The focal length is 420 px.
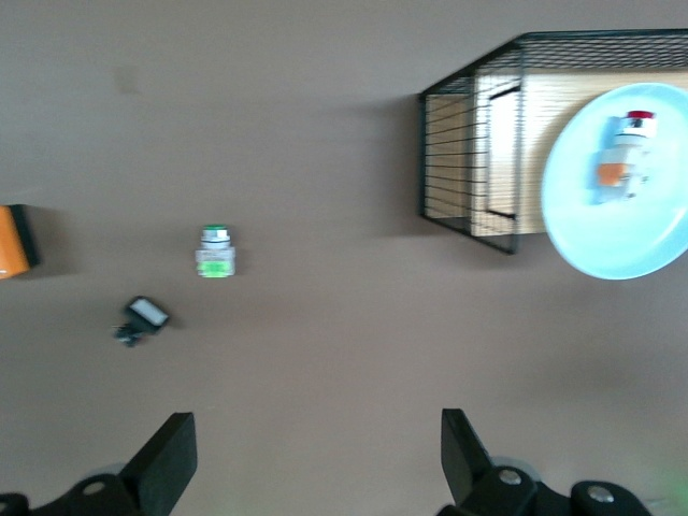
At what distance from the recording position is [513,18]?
1.682ft

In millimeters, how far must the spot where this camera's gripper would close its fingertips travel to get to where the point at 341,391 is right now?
458

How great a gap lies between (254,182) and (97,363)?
32.1cm

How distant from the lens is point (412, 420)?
24.83 inches

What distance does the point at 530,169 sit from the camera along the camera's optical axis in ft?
1.283

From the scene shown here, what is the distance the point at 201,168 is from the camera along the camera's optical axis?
0.508 m

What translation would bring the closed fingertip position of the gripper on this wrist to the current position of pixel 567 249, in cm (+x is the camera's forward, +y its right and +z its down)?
(24.1, 22.5, -7.5)

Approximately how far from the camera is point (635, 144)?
0.374m

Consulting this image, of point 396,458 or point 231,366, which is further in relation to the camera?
point 396,458

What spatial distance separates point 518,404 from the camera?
64.8cm

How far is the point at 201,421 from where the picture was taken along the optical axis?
589 mm

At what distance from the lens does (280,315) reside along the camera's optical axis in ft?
1.856

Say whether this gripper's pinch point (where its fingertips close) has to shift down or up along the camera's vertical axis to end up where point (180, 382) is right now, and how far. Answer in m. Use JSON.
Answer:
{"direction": "down", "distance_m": 0.102}

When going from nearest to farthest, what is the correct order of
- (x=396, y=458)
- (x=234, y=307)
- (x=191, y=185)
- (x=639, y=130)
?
(x=639, y=130)
(x=191, y=185)
(x=234, y=307)
(x=396, y=458)

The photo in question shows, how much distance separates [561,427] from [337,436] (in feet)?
1.198

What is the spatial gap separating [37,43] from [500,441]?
0.814 metres

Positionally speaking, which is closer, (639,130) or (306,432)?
(639,130)

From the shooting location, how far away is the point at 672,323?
2.123 feet

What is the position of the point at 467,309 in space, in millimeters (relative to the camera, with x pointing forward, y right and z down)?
(598, 172, 67)

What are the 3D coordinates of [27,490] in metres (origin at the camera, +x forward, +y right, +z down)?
(0.582, -0.449, 0.320)

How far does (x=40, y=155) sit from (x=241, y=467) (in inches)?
19.36

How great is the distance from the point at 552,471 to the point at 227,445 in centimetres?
52.9

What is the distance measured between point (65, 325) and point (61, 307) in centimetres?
2.3

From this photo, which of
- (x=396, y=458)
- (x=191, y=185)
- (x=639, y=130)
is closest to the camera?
(x=639, y=130)

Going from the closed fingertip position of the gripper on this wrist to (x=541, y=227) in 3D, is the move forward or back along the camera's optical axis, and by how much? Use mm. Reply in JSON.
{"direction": "forward", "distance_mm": 243}

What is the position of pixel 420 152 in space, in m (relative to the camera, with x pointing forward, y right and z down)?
(0.535, 0.094, -0.142)

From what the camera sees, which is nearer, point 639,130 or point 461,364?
point 639,130
